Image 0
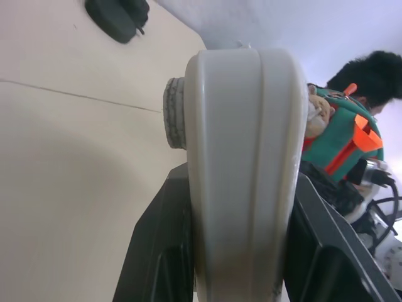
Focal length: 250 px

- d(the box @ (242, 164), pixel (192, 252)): 2.6 centimetres
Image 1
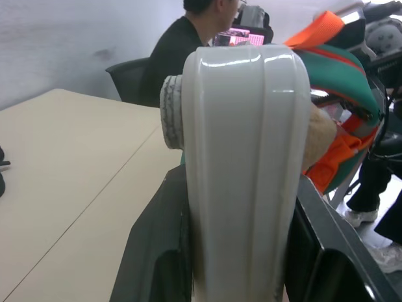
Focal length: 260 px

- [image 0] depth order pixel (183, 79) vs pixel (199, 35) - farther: pixel (199, 35)
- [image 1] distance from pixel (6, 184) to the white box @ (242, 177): 48.7 centimetres
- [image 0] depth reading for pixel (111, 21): 34.7 centimetres
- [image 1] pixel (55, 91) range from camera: 79.6 centimetres
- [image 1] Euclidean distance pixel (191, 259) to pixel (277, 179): 3.0 centimetres
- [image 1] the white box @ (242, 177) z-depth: 5.8 centimetres
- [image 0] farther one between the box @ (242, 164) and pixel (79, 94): pixel (79, 94)
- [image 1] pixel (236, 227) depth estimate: 6.1 centimetres
